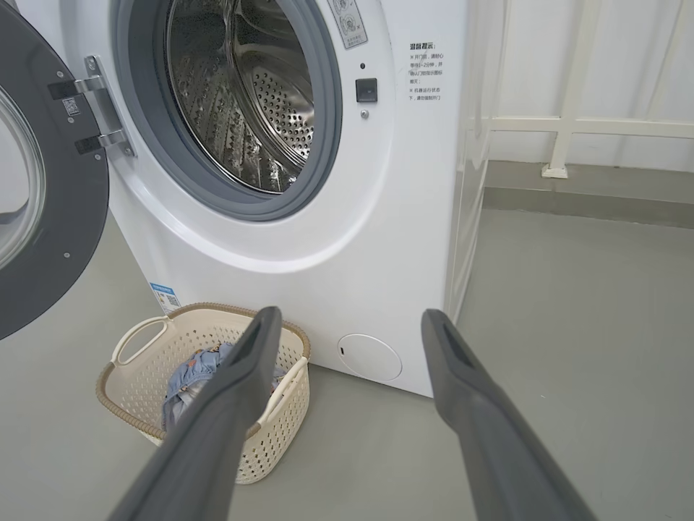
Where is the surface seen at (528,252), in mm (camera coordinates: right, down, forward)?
(442, -20, 887)

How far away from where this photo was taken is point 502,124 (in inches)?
40.29

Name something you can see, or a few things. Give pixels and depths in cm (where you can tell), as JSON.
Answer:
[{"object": "white railing", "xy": [601, 129], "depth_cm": 94.4}, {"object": "metal hinge", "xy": [109, 118], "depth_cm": 48.1}, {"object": "full steel drum", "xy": [254, 93]}]

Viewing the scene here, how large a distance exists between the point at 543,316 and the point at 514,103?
2.113 ft

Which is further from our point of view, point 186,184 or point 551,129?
point 551,129

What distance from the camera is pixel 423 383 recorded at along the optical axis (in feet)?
1.752

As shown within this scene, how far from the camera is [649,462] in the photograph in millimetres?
454

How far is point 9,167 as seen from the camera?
0.420 meters

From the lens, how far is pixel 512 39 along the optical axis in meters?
0.921

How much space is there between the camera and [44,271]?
1.494 feet

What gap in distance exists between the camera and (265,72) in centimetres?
61.6

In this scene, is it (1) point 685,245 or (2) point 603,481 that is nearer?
(2) point 603,481

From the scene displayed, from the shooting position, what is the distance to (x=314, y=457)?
0.509 metres

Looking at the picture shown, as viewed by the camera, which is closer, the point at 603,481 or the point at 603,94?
the point at 603,481

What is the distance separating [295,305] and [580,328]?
523 mm

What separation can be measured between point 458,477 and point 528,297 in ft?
1.366

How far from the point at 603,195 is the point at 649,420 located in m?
0.660

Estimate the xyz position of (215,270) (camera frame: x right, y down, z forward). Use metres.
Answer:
(-0.216, 0.016, 0.582)
